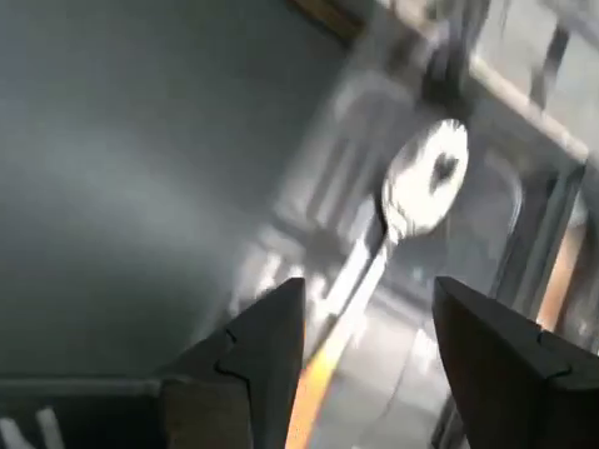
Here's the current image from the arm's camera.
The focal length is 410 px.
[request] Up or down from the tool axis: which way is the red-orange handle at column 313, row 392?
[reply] down
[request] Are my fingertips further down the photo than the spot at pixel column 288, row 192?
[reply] yes
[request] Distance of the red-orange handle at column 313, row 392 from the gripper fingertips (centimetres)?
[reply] 12.7 centimetres
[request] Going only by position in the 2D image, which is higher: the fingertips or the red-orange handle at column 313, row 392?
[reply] the fingertips
